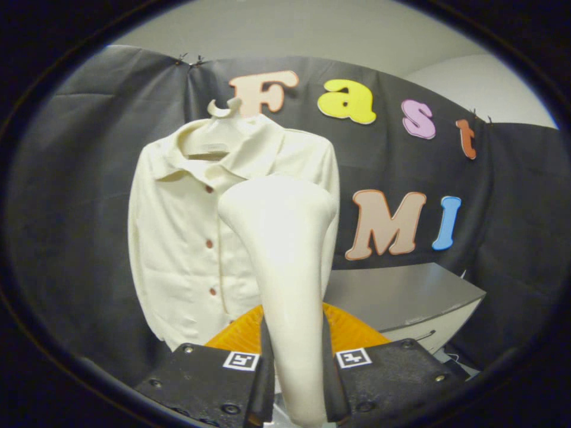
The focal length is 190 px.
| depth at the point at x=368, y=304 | 37.5 cm |
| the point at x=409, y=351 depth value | 5.0 cm |
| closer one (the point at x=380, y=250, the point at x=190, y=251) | the point at x=190, y=251 |
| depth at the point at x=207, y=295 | 30.1 cm |
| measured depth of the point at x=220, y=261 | 30.2 cm |
